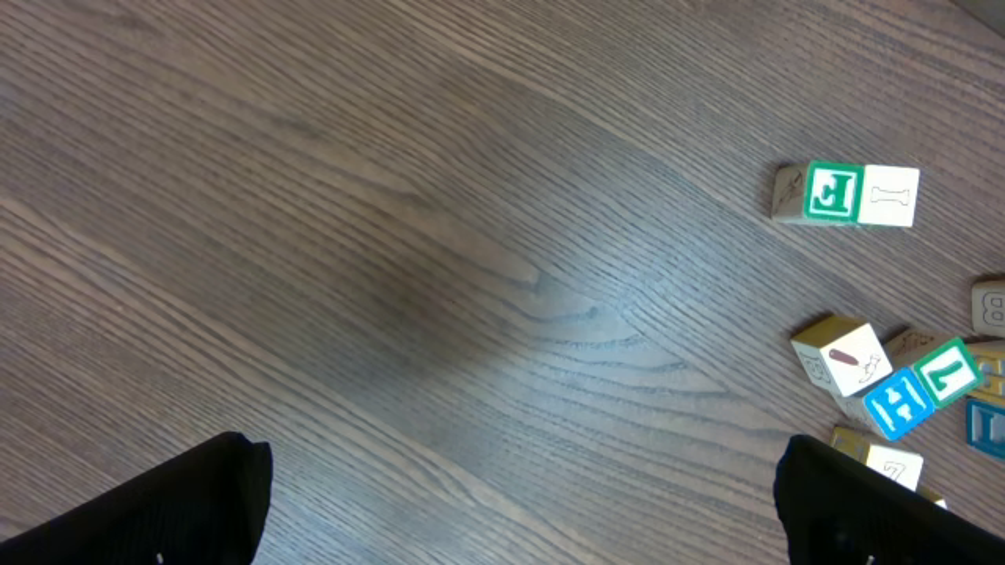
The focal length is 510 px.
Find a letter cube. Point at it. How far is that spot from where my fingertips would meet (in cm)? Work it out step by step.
Where the fingertips would meet: at (499, 464), depth: about 9.5 cm
Letter cube: at (839, 350), depth: about 27.0 cm
Ahead = object depth - fingertip depth = 27.0 - 9.5 = 17.5 cm
Right of the fingertips: about 17.9 cm
Down from the fingertips: about 0.2 cm
Straight-line distance = sqrt(ahead^2 + right^2 + down^2) = sqrt(17.5^2 + 17.9^2 + 0.2^2) = 25.0 cm
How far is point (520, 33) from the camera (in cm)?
28.9
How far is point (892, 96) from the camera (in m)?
0.29
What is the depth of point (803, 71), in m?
0.29
